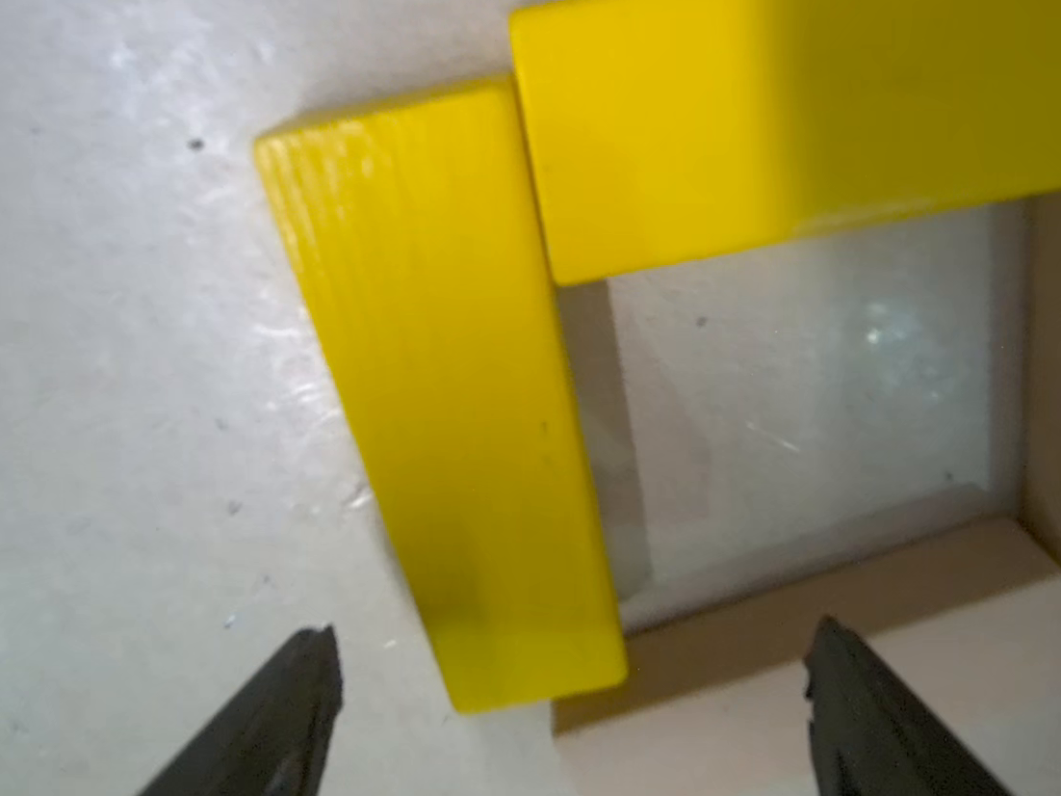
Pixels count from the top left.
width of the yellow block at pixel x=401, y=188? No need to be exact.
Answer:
Something like 3 centimetres.
